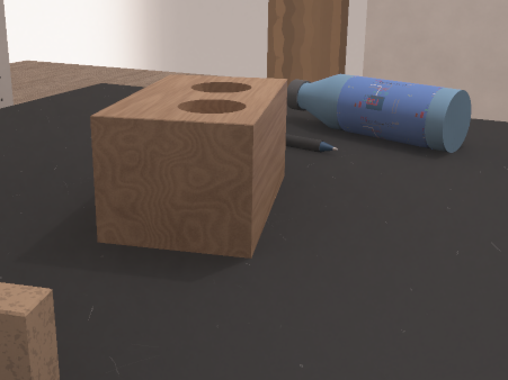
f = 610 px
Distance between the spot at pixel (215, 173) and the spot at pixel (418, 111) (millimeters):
249mm
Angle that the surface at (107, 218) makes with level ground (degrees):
90 deg
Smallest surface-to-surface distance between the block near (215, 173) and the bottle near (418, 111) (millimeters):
120mm
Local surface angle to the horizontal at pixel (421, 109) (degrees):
66 deg
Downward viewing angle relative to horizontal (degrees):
20 deg
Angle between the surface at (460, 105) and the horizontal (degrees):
90 deg
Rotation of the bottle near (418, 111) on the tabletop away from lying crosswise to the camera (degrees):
42 deg
